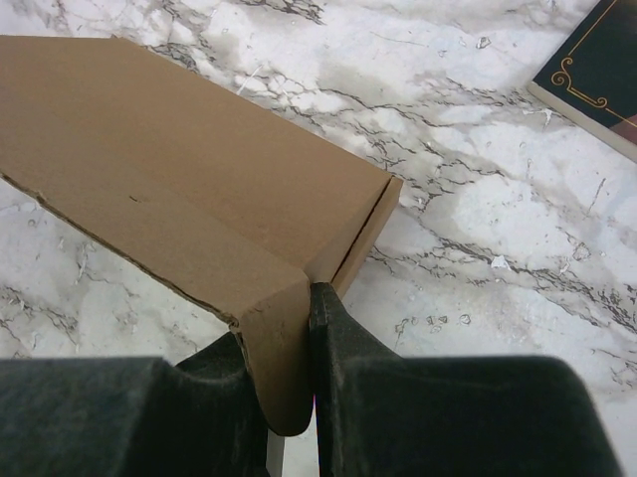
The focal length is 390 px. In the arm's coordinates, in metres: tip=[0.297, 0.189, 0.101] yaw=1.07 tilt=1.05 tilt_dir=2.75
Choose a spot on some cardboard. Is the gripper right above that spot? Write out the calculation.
Cardboard: at (226, 201)
Going straight down, the gripper lands at: (302, 288)
Error right in the image: about -0.021 m
Error up in the image: about 0.028 m
Image right, in the arm's axes = (cos(yaw), sin(yaw)) = (cos(1.07), sin(1.07)) = (0.480, 0.877)
Image up, in the arm's axes = (-sin(yaw), cos(yaw)) = (-0.877, 0.480)
Move = error right * image right + error up * image up = -0.021 * (0.480, 0.877) + 0.028 * (-0.877, 0.480) = (-0.035, -0.005) m
Target = tip + move = (0.297, 0.189) + (-0.035, -0.005) = (0.262, 0.184) m
Length of the move = sqrt((-0.035)^2 + (-0.005)^2) = 0.035 m
Lined up (within 0.02 m)? 0.035 >= 0.02, so no
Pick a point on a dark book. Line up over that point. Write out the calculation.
Dark book: at (587, 81)
Going straight down, the gripper lands at: (302, 288)
Error right in the image: about 0.145 m
Error up in the image: about 0.111 m
Image right, in the arm's axes = (cos(yaw), sin(yaw)) = (cos(1.07), sin(1.07)) = (0.480, 0.877)
Image up, in the arm's axes = (-sin(yaw), cos(yaw)) = (-0.877, 0.480)
Move = error right * image right + error up * image up = 0.145 * (0.480, 0.877) + 0.111 * (-0.877, 0.480) = (-0.028, 0.180) m
Target = tip + move = (0.297, 0.189) + (-0.028, 0.180) = (0.269, 0.369) m
Length of the move = sqrt((-0.028)^2 + 0.180^2) = 0.182 m
Lined up already (within 0.02 m)? 0.182 >= 0.02, so no
